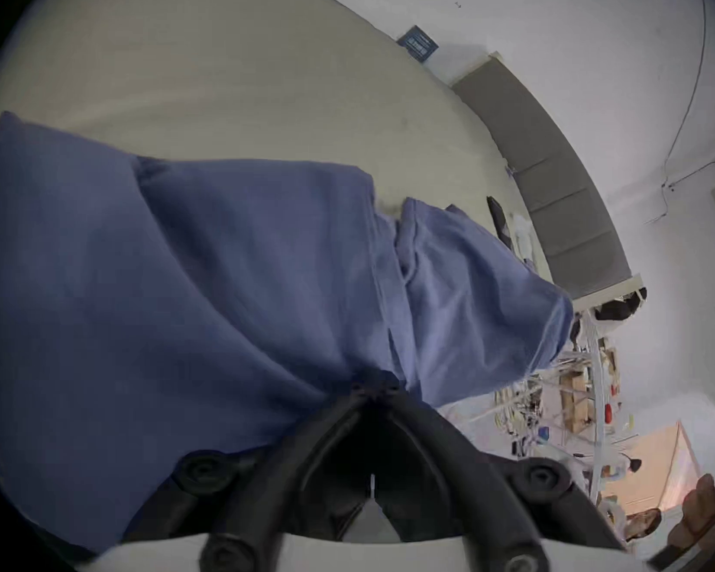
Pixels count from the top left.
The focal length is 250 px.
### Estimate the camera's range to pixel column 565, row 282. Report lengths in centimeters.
Around 59.1 centimeters.

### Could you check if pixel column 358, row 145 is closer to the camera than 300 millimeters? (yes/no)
Yes.

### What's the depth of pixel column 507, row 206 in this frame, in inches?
Depth: 21.7 inches.

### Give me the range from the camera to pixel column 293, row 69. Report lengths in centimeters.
That's 17.4 centimeters.

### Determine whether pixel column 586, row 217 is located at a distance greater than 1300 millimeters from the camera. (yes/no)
No.

